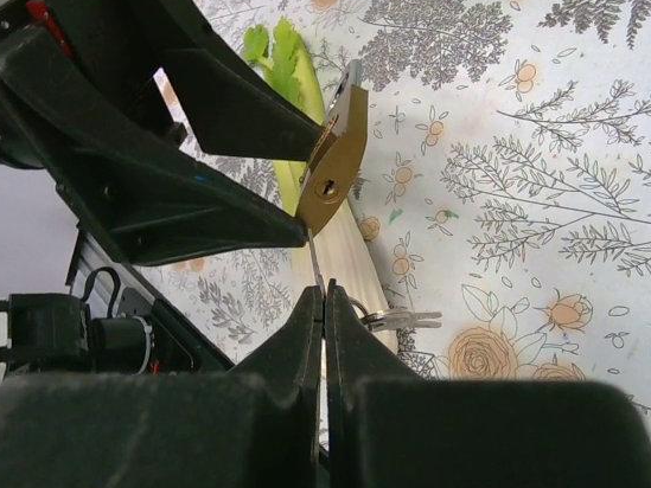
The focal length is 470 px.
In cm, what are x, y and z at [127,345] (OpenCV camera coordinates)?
(-20.4, 10.5, 48.2)

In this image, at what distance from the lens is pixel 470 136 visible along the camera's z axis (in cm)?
27.8

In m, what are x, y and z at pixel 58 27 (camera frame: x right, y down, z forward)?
(-0.096, -0.078, 0.167)

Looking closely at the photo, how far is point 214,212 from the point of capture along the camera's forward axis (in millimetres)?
189

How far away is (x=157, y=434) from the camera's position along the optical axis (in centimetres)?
3.2

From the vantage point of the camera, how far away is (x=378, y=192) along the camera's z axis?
32.2cm

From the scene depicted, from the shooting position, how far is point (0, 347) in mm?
390

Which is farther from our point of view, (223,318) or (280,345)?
(223,318)

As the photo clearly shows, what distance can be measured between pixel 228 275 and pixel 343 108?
277 mm

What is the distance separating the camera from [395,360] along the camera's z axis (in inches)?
3.49

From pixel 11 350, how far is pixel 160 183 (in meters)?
0.317

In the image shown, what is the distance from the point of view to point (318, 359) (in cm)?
9.1

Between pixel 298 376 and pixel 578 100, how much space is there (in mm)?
228

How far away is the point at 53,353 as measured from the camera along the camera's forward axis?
411 mm

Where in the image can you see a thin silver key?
(314, 263)

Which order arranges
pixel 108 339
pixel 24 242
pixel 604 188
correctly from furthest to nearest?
pixel 24 242
pixel 108 339
pixel 604 188

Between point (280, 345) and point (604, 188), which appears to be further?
point (604, 188)

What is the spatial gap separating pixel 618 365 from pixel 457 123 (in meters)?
0.159
